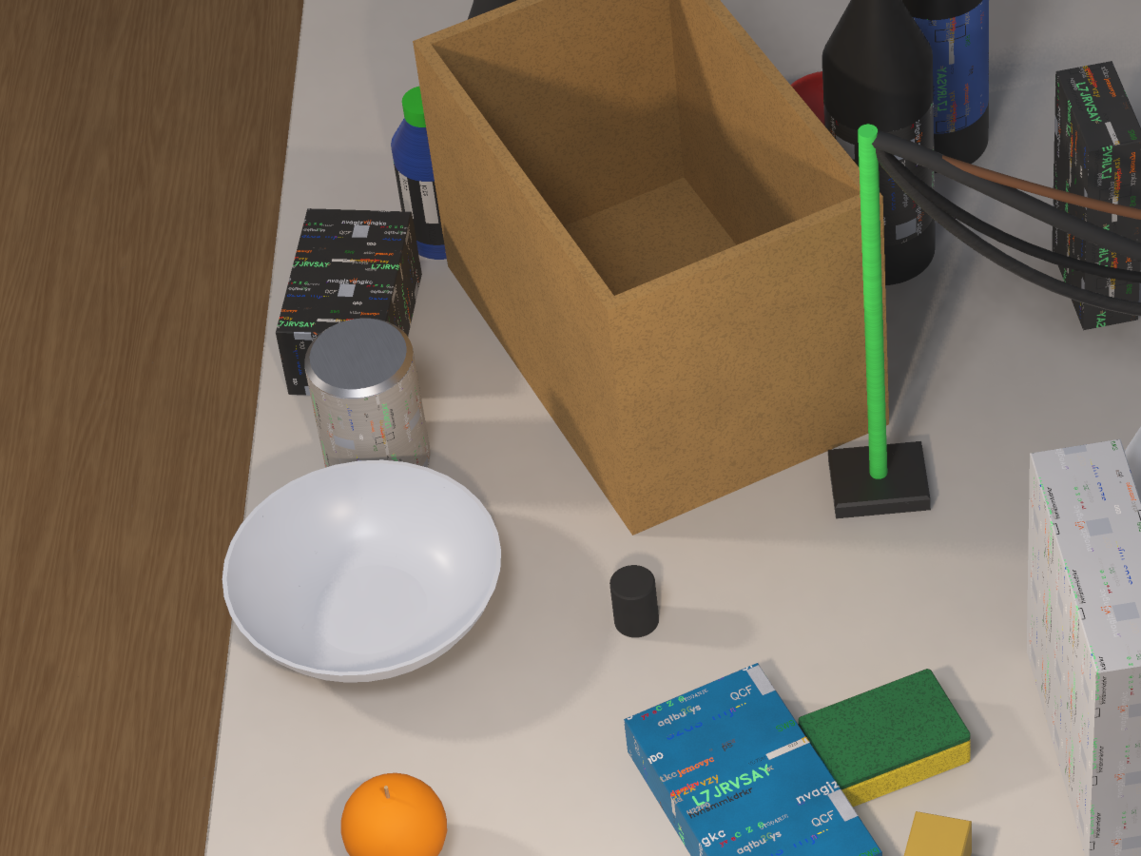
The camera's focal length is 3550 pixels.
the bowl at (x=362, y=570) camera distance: 2.41 m
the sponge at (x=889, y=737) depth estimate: 2.25 m
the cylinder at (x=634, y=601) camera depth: 2.33 m
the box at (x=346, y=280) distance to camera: 2.51 m
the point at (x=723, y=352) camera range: 2.33 m
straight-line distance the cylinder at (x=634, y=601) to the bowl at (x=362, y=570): 0.20 m
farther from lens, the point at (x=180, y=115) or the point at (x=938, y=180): the point at (x=180, y=115)
